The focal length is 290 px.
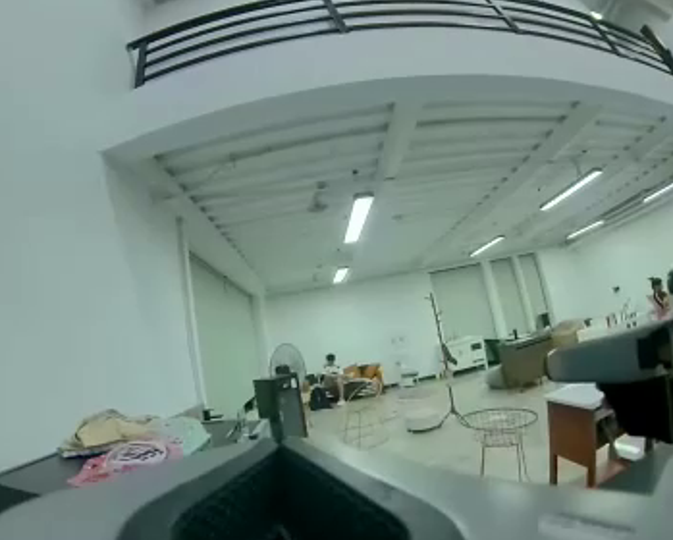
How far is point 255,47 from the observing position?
5.740 ft

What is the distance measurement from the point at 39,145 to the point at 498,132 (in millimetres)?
3416

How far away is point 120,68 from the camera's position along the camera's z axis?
161.8 cm

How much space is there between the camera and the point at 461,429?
3.110 metres

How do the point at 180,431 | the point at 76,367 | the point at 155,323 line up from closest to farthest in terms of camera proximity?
the point at 180,431 < the point at 76,367 < the point at 155,323

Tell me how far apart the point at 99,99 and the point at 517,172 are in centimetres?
417.7

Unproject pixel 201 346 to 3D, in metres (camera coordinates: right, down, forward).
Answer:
(-1.404, 0.800, 2.766)

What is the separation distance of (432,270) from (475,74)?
494.8 cm

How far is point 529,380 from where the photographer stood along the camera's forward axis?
4.146m

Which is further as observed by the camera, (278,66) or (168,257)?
(168,257)

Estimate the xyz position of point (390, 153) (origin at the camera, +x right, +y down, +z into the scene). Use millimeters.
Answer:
(467, -969, 2429)

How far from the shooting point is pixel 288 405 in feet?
9.515

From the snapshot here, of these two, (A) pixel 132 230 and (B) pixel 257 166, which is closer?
(A) pixel 132 230

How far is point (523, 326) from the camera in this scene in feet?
20.598

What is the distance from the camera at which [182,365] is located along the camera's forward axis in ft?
6.326

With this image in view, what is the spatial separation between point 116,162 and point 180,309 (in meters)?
1.221

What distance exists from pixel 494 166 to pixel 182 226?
344.7 centimetres

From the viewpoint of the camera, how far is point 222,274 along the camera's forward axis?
13.088 feet

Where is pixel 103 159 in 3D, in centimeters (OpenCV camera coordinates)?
(-134.0, -71.5, 134.7)

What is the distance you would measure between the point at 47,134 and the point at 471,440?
4.117 m

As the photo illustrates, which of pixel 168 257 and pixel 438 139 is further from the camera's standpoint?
pixel 438 139

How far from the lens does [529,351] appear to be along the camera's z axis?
13.752ft

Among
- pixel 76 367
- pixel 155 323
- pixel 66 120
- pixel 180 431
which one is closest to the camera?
pixel 180 431
